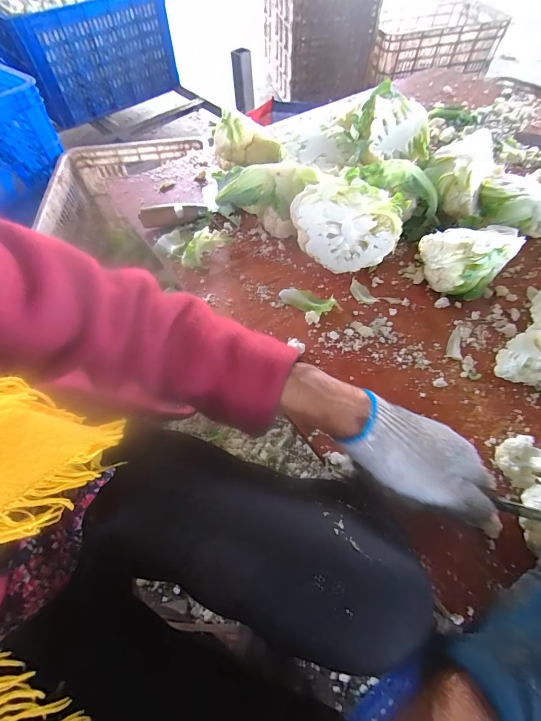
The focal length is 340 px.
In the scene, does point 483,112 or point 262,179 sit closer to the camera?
point 262,179

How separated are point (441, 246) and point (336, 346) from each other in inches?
6.05

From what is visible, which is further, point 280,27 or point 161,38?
point 280,27

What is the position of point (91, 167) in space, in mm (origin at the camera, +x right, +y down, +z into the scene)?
(-431, -463, 820)

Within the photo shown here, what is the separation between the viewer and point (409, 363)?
1.250 ft

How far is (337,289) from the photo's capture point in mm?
442

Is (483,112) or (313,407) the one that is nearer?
(313,407)

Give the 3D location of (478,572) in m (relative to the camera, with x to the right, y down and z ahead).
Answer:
(0.171, 0.175, 0.281)

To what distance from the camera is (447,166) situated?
17.79 inches

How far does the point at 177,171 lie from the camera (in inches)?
23.99

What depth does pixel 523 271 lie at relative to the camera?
449mm

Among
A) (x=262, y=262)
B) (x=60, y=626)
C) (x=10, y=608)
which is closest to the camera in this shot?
(x=10, y=608)

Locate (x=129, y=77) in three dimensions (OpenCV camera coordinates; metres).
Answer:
(-0.469, -0.942, 1.135)

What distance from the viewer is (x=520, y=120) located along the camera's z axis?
653 millimetres

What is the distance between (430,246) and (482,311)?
113mm

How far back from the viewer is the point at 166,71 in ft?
3.838

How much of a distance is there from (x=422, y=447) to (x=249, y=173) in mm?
381

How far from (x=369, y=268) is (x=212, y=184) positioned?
32.2 centimetres

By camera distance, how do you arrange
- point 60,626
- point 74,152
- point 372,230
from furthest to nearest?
point 74,152, point 372,230, point 60,626

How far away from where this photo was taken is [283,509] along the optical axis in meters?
0.231

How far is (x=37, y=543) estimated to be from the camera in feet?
0.843

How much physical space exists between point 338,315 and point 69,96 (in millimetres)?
1246

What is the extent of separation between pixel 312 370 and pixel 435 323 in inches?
8.68
